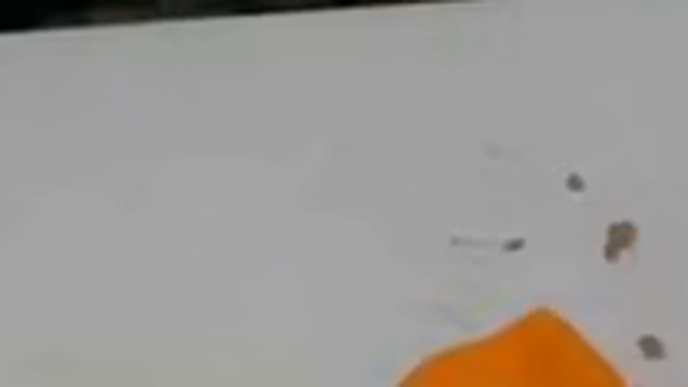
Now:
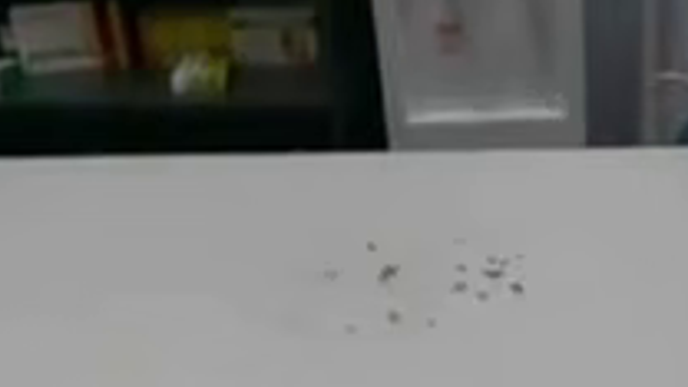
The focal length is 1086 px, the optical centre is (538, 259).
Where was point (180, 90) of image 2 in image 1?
out of view
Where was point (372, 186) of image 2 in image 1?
[556, 62]
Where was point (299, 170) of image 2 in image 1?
[427, 35]
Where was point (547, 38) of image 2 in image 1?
out of view
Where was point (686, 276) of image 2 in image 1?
out of view
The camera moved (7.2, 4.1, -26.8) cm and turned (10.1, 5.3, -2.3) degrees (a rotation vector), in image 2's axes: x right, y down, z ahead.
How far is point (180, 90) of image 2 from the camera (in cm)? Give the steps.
Match in image 1: out of view, so can't triangulate
Depth by eye ~ 169.3 cm
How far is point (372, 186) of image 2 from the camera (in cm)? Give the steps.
Match in image 1: (556, 62)
Lens distortion: small
With the camera's turn undone = (556, 62) rotated by (-10.1, -5.3, 2.3) degrees = (460, 254)
Shift in x = 460 - 372 = 88 px
Pixels from centre = 460 - 538 = -78 px
Depth = (focal length * move right - pixels from centre * move ahead) / shift = (1086 * 7.2 - (-78) * (-26.8)) / 88 = (7819.2 - 2090.4) / 88 = 5728.8 / 88 = 65.1 cm
